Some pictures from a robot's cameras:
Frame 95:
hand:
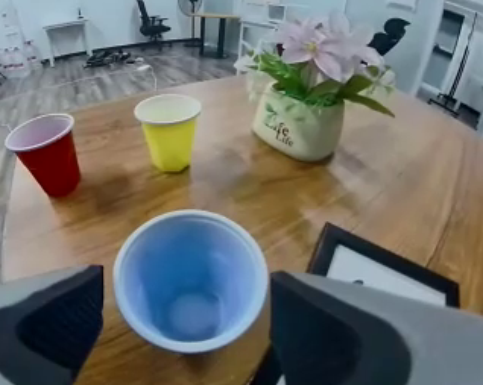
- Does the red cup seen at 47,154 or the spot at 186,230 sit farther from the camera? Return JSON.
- {"result": "red cup seen at 47,154"}
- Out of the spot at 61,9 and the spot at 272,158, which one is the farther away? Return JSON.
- {"result": "spot at 61,9"}
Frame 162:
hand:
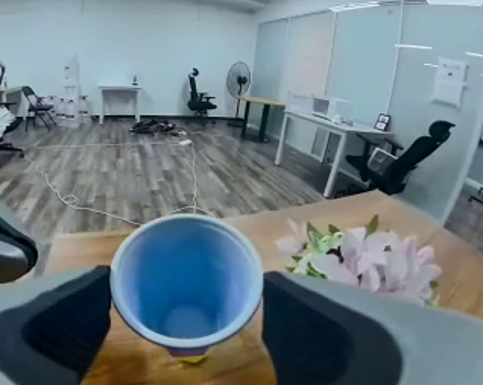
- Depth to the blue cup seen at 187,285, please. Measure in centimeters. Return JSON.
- {"result_cm": 12.8}
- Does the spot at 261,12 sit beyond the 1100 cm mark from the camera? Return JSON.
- {"result": false}
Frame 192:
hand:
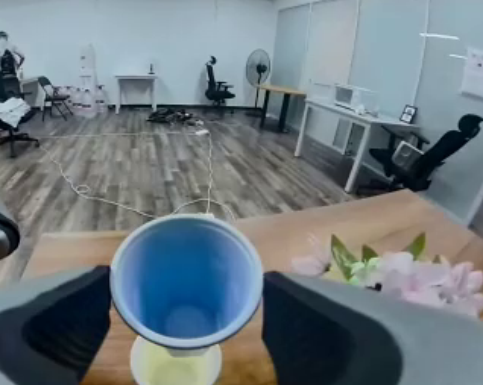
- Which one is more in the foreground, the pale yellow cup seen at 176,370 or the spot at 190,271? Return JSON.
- {"result": "spot at 190,271"}
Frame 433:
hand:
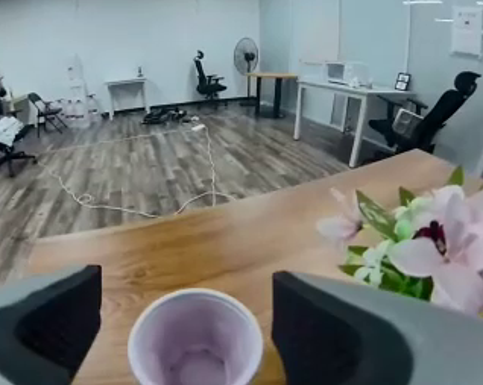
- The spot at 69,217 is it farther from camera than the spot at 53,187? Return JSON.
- {"result": false}
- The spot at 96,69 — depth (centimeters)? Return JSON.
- {"result_cm": 350.6}
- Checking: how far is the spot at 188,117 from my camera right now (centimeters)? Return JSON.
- {"result_cm": 389.9}
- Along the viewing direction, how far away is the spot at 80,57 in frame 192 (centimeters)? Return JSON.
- {"result_cm": 321.6}
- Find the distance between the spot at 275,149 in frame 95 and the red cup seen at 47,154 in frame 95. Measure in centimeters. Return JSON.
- {"result_cm": 29.3}
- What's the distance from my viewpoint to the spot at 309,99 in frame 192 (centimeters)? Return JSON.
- {"result_cm": 280.5}
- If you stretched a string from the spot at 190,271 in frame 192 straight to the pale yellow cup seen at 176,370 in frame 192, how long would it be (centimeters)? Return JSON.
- {"result_cm": 13.0}
